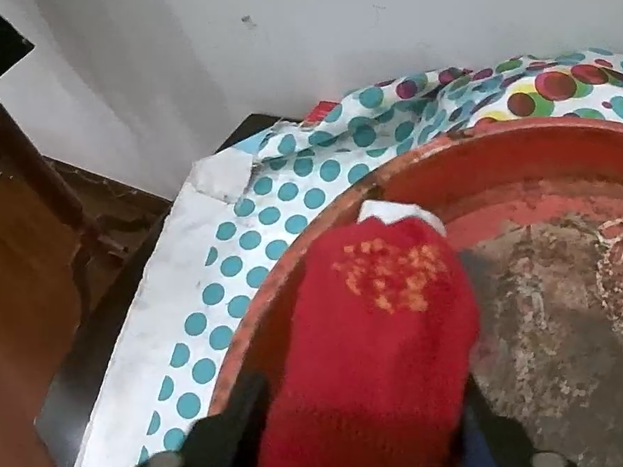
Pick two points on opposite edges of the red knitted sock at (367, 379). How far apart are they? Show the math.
True size ~ 4.4 cm
Edges: (283, 365), (463, 396)
Apparent size = sqrt((463 - 283)**2 + (396 - 365)**2) = 183 px
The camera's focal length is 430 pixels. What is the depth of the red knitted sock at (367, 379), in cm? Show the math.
Depth = focal length * true size / apparent size = 430 * 4.4 / 183 = 10.3 cm
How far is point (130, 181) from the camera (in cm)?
105.5
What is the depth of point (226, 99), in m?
0.58
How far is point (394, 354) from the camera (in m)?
0.10
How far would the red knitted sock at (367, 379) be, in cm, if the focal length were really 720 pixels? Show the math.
Depth = focal length * true size / apparent size = 720 * 4.4 / 183 = 17.3 cm
